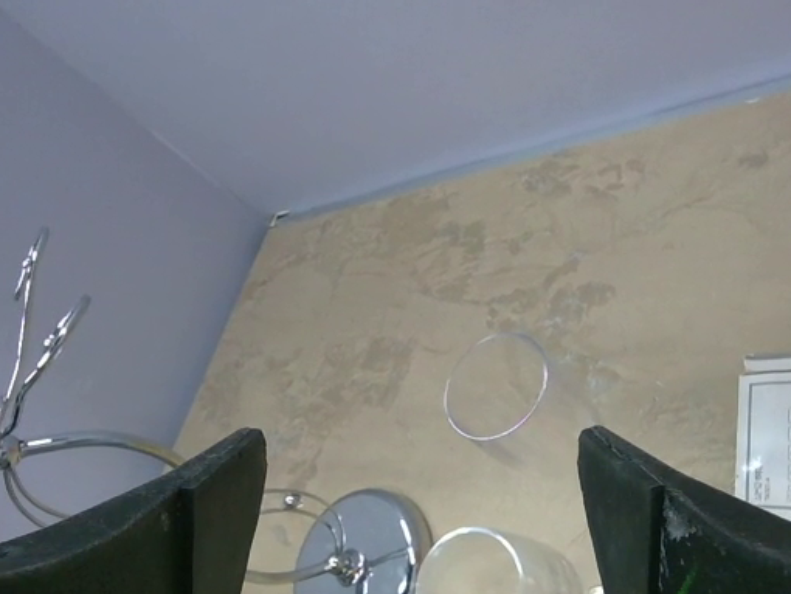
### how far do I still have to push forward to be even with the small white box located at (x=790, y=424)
Approximately 11.8 cm.

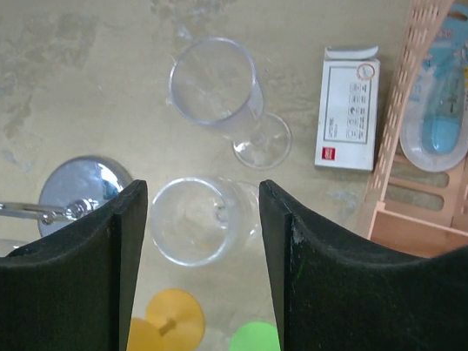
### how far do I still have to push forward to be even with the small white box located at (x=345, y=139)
Approximately 14.0 cm.

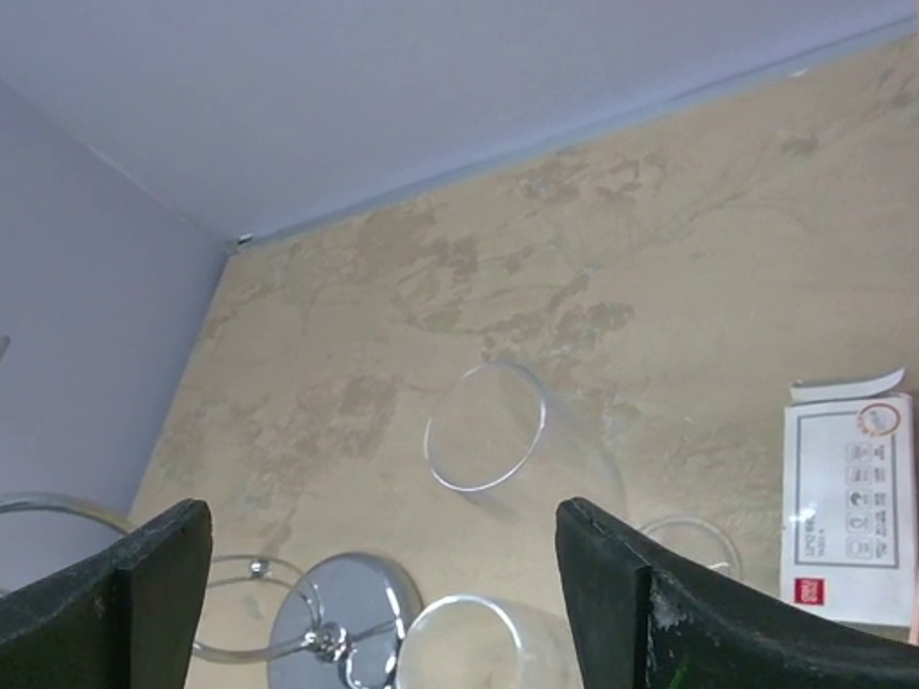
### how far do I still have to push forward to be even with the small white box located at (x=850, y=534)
Approximately 8.6 cm.

